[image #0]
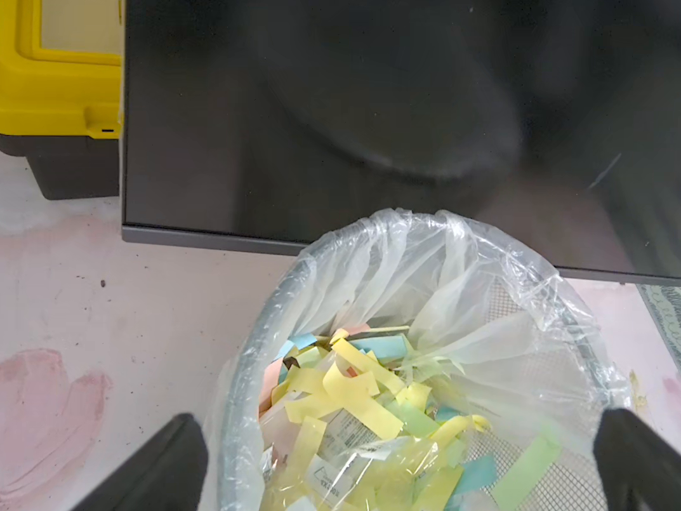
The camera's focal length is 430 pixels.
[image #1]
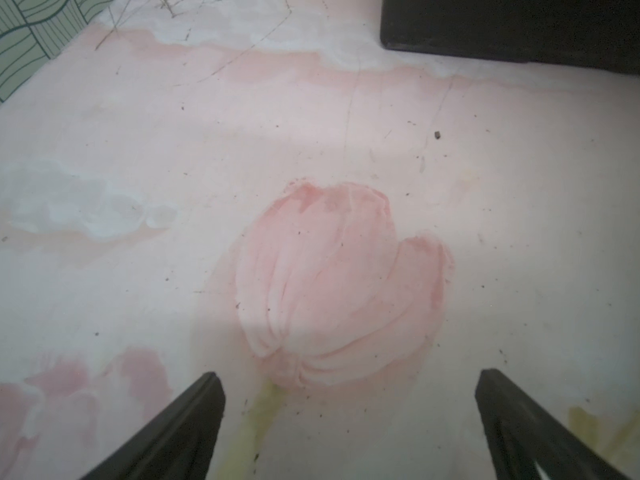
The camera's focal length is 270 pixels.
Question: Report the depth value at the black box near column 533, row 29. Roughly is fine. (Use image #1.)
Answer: around 206 mm

